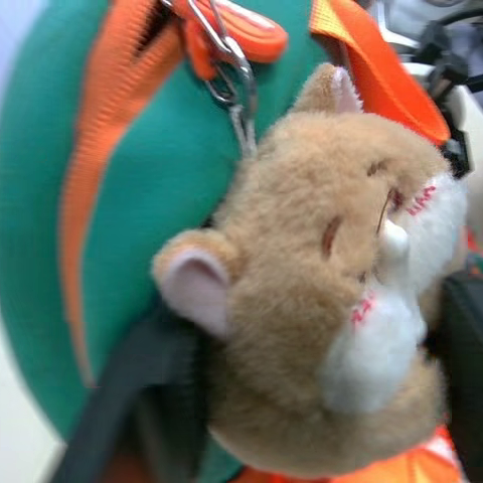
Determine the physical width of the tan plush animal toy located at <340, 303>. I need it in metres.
About 0.076 metres.
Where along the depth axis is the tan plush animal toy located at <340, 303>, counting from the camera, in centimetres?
Approximately 6.6 centimetres.
